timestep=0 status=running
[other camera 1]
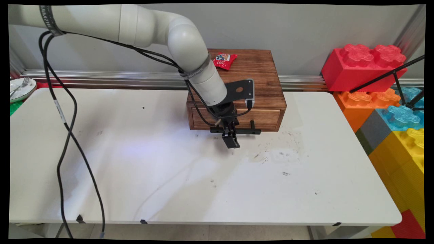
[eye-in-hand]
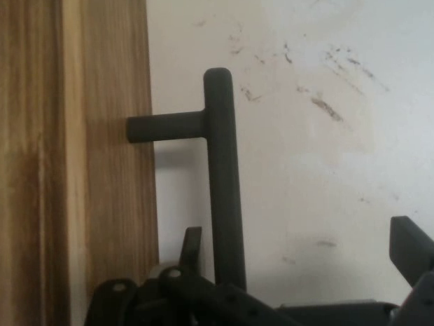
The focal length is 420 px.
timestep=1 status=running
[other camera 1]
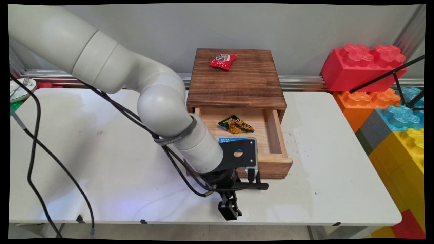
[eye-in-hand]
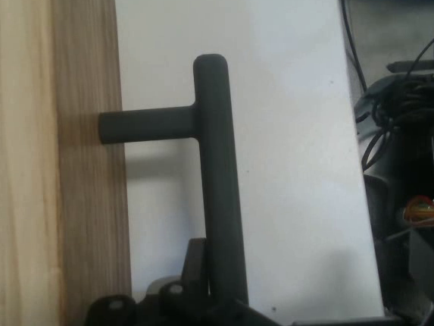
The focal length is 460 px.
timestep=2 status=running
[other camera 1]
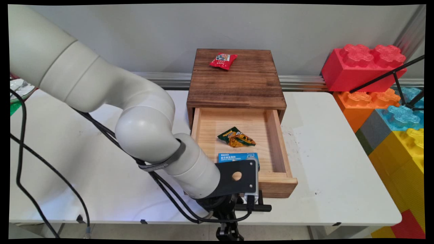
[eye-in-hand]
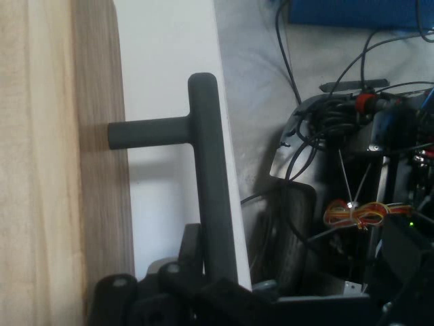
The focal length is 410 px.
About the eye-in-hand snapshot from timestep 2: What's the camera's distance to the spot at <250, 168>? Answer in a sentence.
The spot at <250, 168> lies at roughly 31.7 in from the camera.
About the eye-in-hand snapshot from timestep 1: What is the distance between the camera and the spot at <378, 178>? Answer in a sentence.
As far as I can tell, the spot at <378, 178> is 25.4 in from the camera.
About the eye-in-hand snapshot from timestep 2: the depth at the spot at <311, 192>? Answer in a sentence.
The estimated depth of the spot at <311, 192> from the camera is 26.1 in.
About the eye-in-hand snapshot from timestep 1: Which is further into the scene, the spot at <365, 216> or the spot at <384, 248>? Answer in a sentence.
Of the two, the spot at <365, 216> and the spot at <384, 248>, the farther is the spot at <384, 248>.
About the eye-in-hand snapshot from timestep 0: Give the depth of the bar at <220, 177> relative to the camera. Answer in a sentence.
Relative to the camera, the bar at <220, 177> sits at a depth of 7.9 in.
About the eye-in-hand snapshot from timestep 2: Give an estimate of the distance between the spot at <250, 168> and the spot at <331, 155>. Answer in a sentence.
The spot at <250, 168> and the spot at <331, 155> sit about 7.2 in from each other.
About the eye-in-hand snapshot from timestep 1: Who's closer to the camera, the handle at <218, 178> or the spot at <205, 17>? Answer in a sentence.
The nearer to the camera, of the handle at <218, 178> and the spot at <205, 17>, is the handle at <218, 178>.
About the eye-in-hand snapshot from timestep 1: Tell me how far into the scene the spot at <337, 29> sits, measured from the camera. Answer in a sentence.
The z-distance from the camera to the spot at <337, 29> is 10.5 in.
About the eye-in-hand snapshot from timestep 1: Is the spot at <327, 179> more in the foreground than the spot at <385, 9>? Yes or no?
yes
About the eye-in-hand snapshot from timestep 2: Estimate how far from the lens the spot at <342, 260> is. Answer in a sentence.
The camera sees the spot at <342, 260> at a depth of 24.1 in.
